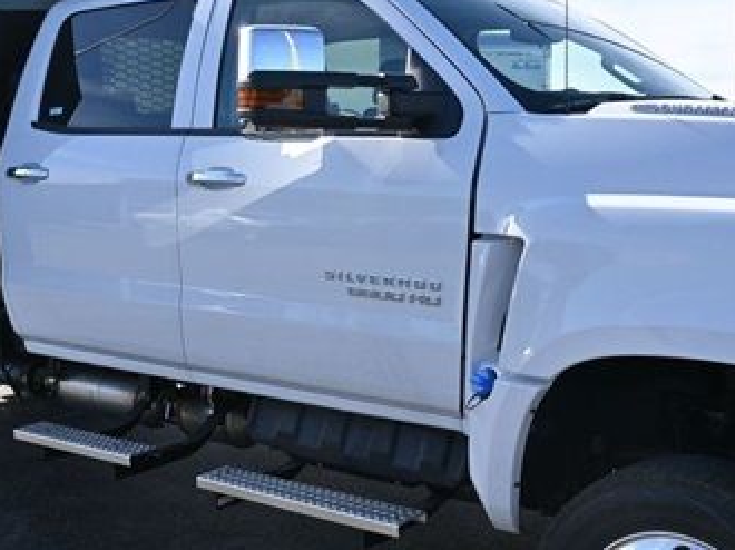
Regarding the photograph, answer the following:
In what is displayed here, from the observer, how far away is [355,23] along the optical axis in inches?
155

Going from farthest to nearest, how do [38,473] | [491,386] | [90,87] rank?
[38,473], [90,87], [491,386]

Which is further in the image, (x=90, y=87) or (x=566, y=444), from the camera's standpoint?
(x=90, y=87)

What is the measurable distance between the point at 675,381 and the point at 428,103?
3.52 feet

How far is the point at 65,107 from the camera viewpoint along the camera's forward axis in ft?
15.8

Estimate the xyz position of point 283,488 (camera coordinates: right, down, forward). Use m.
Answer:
(-0.28, 0.72, 3.89)

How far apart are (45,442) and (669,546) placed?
8.83 ft

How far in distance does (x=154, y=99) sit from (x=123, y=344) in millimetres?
947

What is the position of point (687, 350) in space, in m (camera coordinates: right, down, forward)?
(0.79, 0.19, 2.90)

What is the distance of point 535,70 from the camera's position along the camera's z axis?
3708mm

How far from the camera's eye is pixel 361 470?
12.7ft

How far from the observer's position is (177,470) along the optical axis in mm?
5872

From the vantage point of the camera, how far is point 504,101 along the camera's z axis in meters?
3.46

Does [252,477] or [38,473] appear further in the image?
[38,473]

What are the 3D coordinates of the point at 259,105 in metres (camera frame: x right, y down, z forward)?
(-0.31, -0.49, 3.39)

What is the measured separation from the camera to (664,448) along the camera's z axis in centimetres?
345

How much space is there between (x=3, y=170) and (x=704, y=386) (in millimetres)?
3048

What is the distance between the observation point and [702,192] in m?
2.93

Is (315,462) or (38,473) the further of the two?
(38,473)

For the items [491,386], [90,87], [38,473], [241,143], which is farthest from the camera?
[38,473]

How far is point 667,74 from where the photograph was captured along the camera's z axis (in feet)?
14.4

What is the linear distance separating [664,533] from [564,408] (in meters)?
0.58

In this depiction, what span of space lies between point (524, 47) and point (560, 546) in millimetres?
1646
